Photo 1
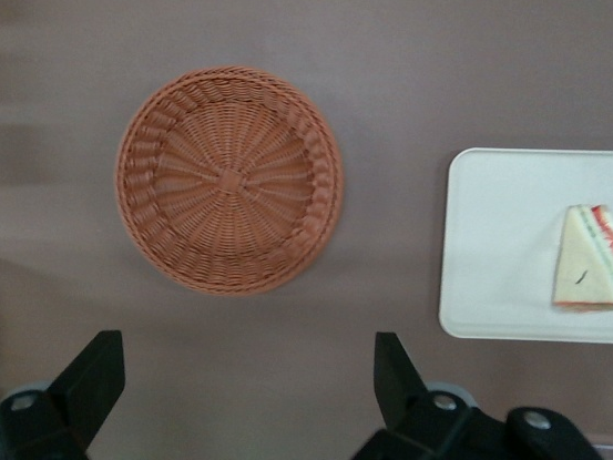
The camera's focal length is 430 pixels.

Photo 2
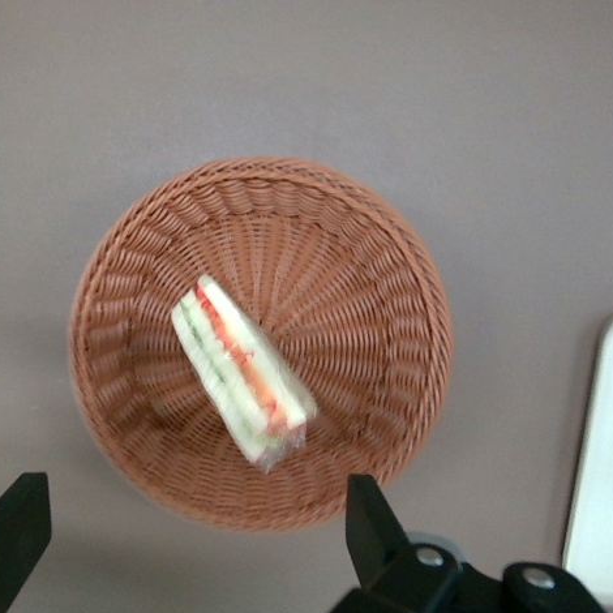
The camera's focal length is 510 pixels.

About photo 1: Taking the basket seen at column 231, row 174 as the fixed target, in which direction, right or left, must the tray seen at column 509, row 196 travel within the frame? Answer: left
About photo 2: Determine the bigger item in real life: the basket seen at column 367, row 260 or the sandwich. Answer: basket
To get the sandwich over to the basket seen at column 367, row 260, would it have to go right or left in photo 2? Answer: right
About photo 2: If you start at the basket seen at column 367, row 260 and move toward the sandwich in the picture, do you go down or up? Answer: down
